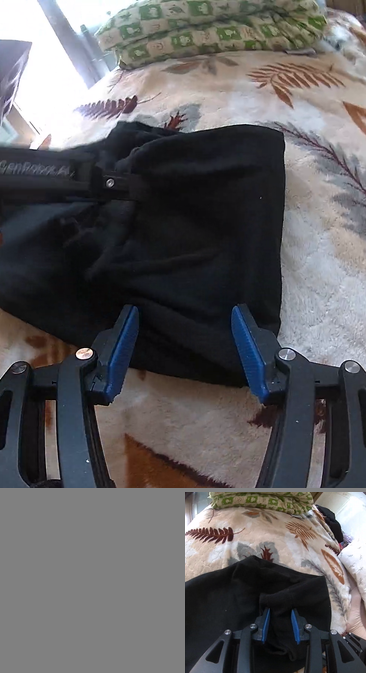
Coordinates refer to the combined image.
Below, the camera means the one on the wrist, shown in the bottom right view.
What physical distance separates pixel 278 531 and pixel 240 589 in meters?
0.194

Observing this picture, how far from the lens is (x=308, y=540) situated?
0.845ft

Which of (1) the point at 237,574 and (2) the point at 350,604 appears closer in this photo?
(1) the point at 237,574

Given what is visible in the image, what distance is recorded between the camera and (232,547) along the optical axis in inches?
5.81

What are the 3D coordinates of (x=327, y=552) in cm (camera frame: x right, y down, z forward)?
(21.0, -12.8, 28.8)

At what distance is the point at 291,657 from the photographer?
3.68 inches

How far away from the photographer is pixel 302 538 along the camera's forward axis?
0.246 metres

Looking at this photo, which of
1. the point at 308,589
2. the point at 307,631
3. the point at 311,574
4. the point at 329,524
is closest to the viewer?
the point at 307,631

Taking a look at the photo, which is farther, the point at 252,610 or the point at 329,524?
the point at 329,524

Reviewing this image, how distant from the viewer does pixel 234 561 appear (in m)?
0.140

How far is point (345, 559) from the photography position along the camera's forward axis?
0.276 meters

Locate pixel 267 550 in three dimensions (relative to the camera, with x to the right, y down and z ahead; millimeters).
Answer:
(-19, -70, 176)

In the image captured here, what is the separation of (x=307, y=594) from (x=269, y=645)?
0.314ft

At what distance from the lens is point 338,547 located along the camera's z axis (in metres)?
0.323

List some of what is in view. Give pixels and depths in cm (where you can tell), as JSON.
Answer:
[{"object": "dark garment", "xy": [333, 524], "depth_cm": 31.0}, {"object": "leaf-print blanket", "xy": [253, 540], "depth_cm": 17.4}, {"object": "green-patterned folded quilt", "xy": [260, 500]}, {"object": "ribbed cuff", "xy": [276, 599], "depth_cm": 11.1}]

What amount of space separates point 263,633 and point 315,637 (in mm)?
45

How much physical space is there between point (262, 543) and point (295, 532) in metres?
0.145

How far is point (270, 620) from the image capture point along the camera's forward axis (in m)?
0.107
